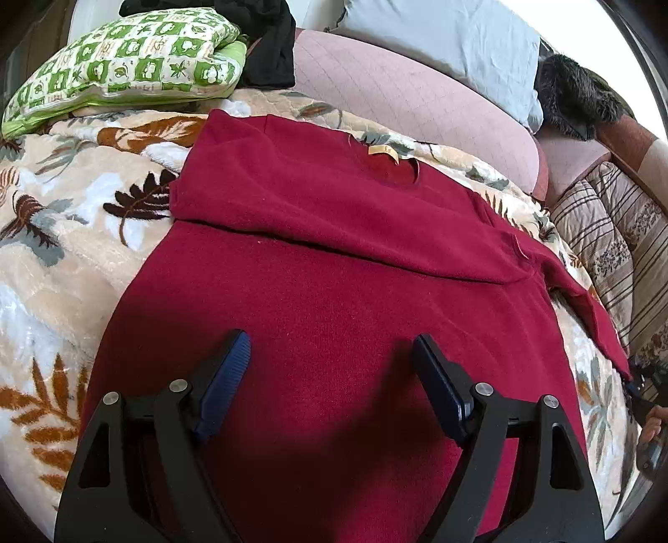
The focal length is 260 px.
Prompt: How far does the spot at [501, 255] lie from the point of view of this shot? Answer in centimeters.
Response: Its depth is about 22.5 centimeters.

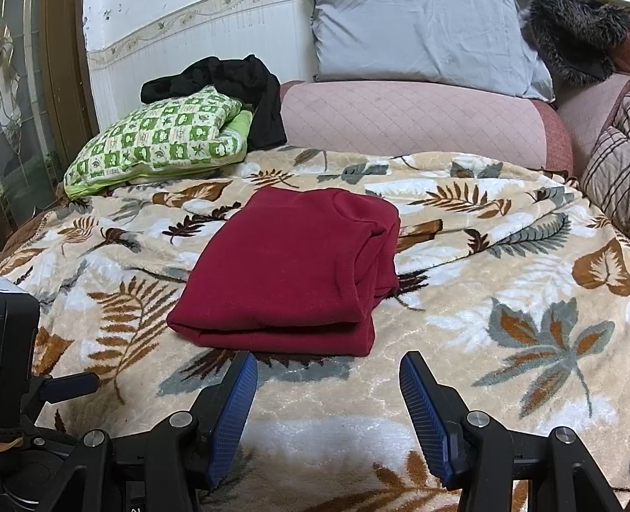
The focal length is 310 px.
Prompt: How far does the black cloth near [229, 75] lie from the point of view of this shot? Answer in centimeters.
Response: Its depth is about 69.1 centimeters.

